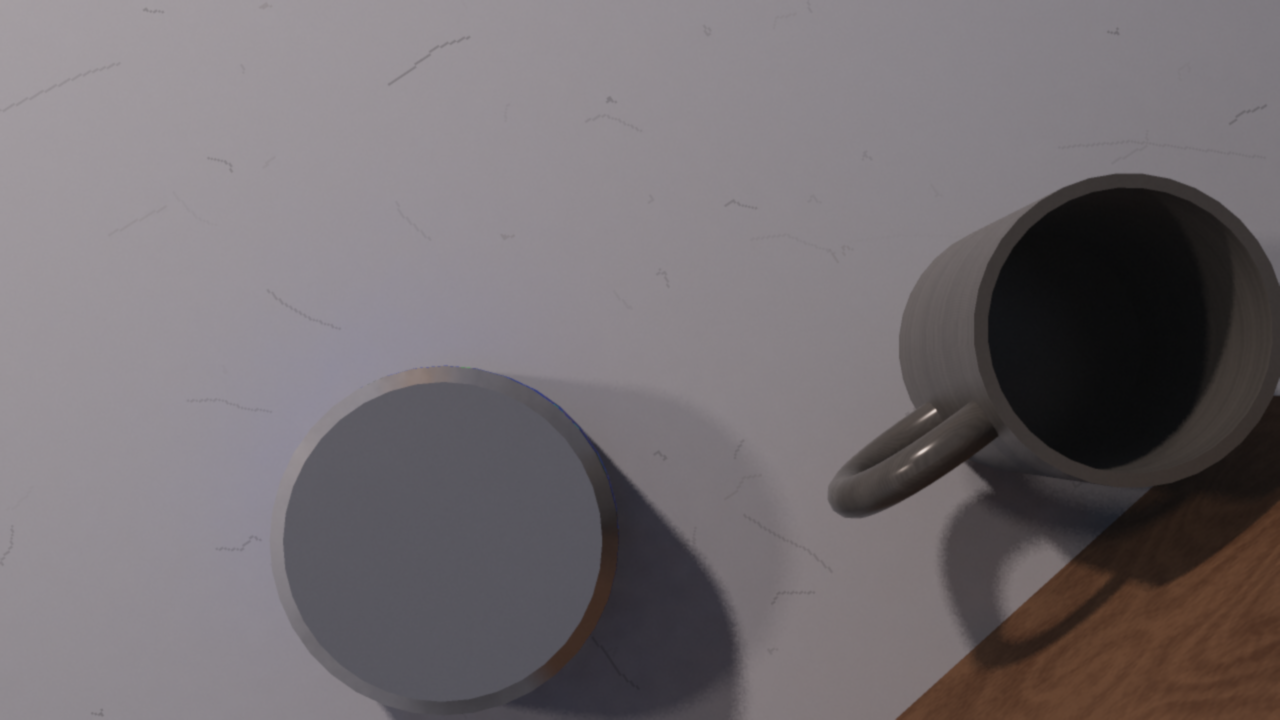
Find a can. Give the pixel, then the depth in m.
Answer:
(444,540), 0.407 m

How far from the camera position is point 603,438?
44.3 centimetres

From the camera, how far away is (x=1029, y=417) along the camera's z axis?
441 millimetres

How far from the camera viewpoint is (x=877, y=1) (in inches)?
17.64

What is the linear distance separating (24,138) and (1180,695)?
31.7 centimetres

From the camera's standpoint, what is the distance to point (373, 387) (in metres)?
0.410

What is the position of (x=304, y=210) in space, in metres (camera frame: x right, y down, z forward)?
(-0.088, -0.039, 0.444)

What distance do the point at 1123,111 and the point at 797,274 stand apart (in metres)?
0.097

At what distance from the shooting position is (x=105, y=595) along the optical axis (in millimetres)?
440

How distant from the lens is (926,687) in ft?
1.452

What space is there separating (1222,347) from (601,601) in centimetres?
15.7

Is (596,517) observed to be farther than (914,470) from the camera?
Yes

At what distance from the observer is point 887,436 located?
1.374ft

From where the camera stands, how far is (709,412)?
0.444 m

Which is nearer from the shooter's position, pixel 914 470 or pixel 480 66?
pixel 914 470

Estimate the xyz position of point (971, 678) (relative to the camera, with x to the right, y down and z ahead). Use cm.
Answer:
(8.3, 8.0, 42.2)

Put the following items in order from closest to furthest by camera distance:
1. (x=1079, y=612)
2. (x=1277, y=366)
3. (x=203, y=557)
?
(x=1277, y=366)
(x=1079, y=612)
(x=203, y=557)

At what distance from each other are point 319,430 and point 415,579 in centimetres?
4.3
